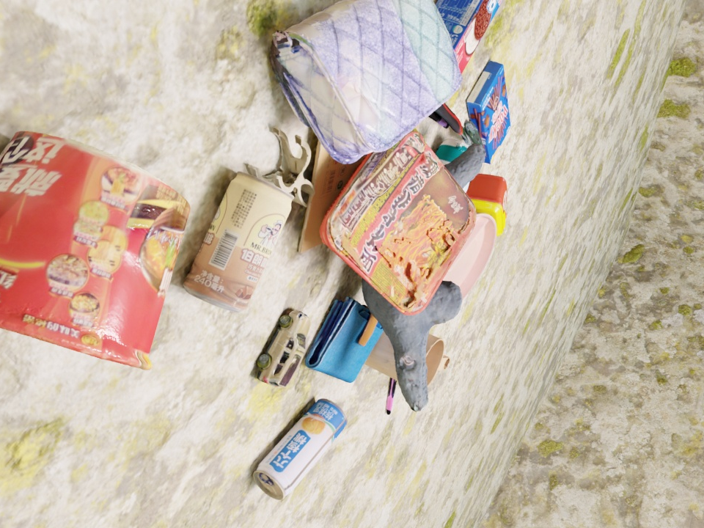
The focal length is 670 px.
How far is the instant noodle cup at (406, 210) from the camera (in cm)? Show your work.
Edges: (448, 170), (352, 269)
True span ≈ 15.6 cm
Apparent span = √((448 - 352)² + (269 - 170)²) = 138 px
Distance from the camera = focal length × true span / apparent span = 670 × 15.6 / 138 = 75.7 cm
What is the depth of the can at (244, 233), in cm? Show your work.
Edges: (268, 182), (212, 304)
True span ≈ 12.0 cm
Apparent span = √((268 - 212)² + (304 - 182)²) = 134 px
Distance from the camera = focal length × true span / apparent span = 670 × 12.0 / 134 = 60.0 cm
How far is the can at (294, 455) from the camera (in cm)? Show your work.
Edges: (336, 405), (263, 491)
True span ≈ 14.6 cm
Apparent span = √((336 - 263)² + (491 - 405)²) = 113 px
Distance from the camera = focal length × true span / apparent span = 670 × 14.6 / 113 = 86.6 cm
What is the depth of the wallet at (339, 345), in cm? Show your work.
Edges: (364, 305), (327, 375)
True span ≈ 10.6 cm
Apparent span = √((364 - 327)² + (375 - 305)²) = 79 px
Distance from the camera = focal length × true span / apparent span = 670 × 10.6 / 79 = 89.9 cm
